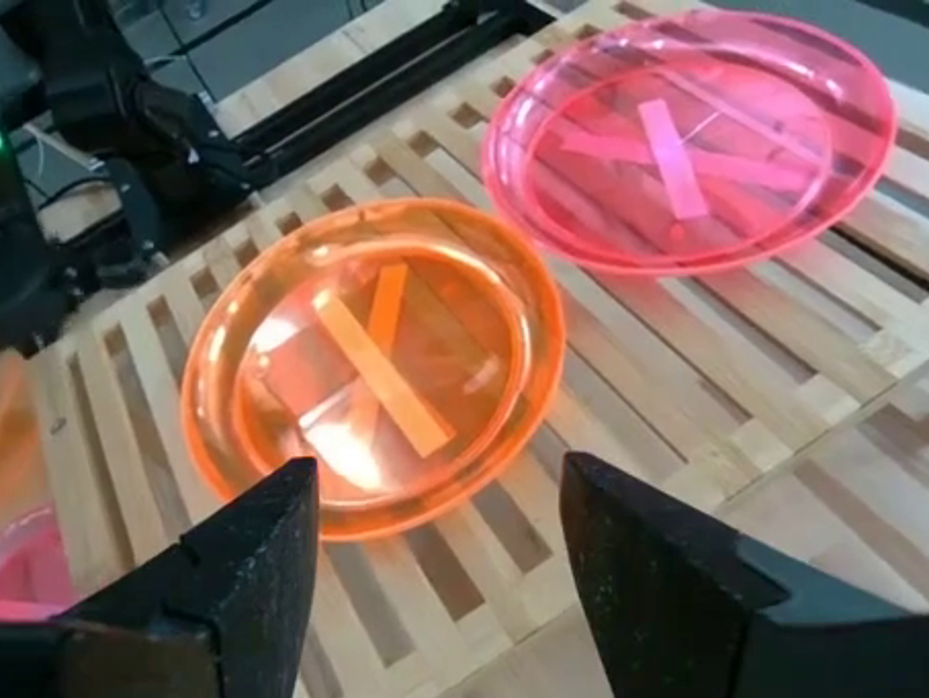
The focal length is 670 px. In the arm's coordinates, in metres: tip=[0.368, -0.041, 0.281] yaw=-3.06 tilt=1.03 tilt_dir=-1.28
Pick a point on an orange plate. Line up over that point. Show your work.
Orange plate: at (485, 353)
Going straight down, the gripper lands at: (546, 653)
Error right in the image: about -0.007 m
Error up in the image: about 0.110 m
Image right, in the arm's axes = (cos(yaw), sin(yaw)) = (cos(-3.06), sin(-3.06)) = (-0.997, -0.082)
Image up, in the arm's axes = (-sin(yaw), cos(yaw)) = (0.082, -0.997)
Move = error right * image right + error up * image up = -0.007 * (-0.997, -0.082) + 0.110 * (0.082, -0.997) = (0.016, -0.109) m
New position = tip + move = (0.368, -0.041) + (0.016, -0.109) = (0.384, -0.150) m
Distance to move = sqrt(0.016^2 + (-0.109)^2) = 0.110 m
Lined up already (within 0.02 m)? 0.110 >= 0.02, so no
